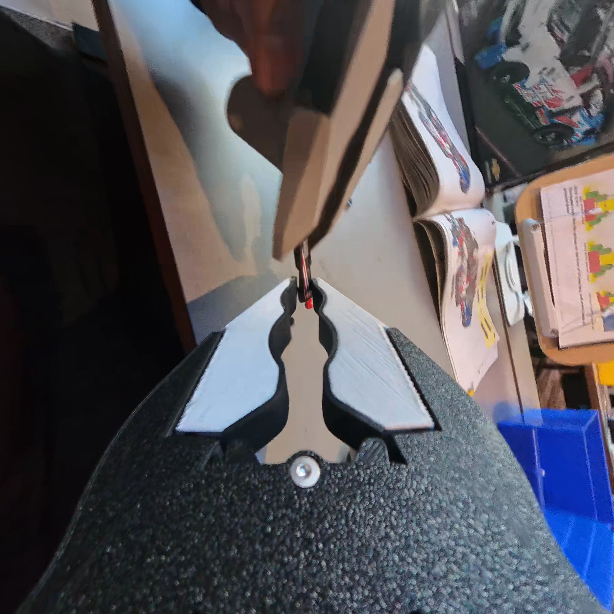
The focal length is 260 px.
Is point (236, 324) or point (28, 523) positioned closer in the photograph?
point (236, 324)

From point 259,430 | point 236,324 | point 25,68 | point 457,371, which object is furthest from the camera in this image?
point 457,371

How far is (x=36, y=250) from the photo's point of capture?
0.169m

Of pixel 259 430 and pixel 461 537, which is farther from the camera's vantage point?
pixel 259 430

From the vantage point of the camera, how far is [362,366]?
8.1 cm

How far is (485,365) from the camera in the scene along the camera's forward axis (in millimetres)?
422

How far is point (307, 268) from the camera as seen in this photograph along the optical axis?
14.1 cm

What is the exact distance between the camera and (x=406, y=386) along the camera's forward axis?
0.075m

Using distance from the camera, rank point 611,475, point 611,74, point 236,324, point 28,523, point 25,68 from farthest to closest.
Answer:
point 611,475 → point 611,74 → point 25,68 → point 28,523 → point 236,324

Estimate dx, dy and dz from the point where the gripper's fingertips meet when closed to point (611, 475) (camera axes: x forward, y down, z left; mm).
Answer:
(1193, 894, -1592)

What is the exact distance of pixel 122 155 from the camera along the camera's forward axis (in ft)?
0.708

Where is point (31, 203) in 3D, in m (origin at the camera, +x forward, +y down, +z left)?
(0.171, -0.069, 0.183)

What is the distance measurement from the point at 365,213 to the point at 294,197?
0.549 feet

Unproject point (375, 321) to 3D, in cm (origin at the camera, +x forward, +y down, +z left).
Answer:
(10.1, 0.6, -2.7)

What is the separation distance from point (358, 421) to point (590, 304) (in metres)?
0.607

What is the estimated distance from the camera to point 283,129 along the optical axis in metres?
0.107

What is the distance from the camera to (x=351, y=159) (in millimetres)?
129

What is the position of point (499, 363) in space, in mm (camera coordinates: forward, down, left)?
(477, 104, -357)

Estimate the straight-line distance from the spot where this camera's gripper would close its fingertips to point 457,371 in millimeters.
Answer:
306

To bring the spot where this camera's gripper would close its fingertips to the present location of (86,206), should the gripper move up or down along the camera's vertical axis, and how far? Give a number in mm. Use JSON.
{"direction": "up", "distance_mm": 62}

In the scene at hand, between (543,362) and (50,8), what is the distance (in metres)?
4.320

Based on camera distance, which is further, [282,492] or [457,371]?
[457,371]

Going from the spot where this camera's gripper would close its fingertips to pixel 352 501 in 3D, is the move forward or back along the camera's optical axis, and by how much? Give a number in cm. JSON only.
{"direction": "back", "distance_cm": 10.5}

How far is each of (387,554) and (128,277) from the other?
9.32 inches

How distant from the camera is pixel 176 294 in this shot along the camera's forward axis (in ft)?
0.466

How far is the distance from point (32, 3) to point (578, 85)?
1.238 meters

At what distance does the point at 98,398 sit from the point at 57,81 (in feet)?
0.775
